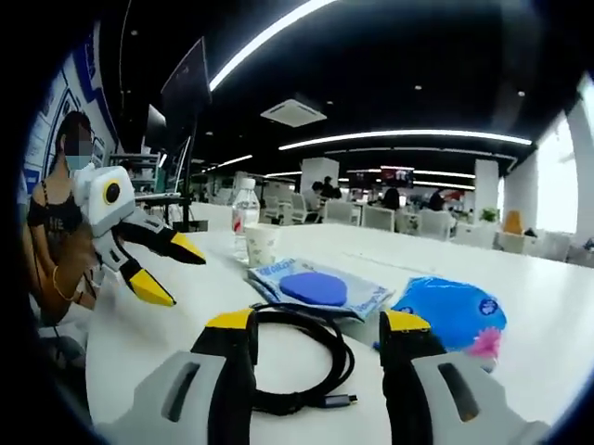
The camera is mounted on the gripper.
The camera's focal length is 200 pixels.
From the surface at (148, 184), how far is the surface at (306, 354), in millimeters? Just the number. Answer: 4948
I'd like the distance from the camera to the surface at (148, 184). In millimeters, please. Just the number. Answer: 3206
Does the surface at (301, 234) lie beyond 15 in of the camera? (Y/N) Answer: Y
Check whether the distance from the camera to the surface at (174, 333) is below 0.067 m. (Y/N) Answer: N
